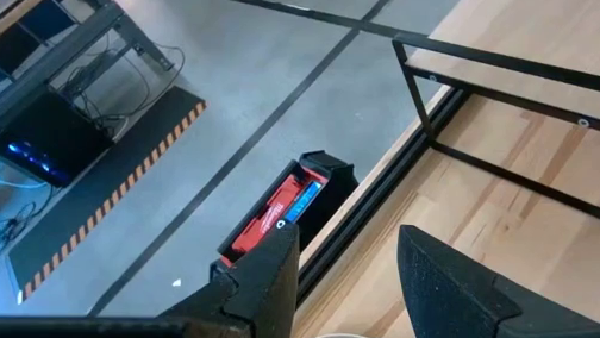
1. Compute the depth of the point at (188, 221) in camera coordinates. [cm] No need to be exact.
Approximately 196 centimeters.
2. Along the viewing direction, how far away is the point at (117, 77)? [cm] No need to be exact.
Approximately 307 centimeters.
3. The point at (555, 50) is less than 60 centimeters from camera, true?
Yes.
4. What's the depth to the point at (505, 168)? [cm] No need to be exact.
Approximately 42 centimeters.
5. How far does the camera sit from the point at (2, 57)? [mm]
Approximately 2666 millimeters.
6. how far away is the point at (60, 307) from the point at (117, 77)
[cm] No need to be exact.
Approximately 177 centimeters.
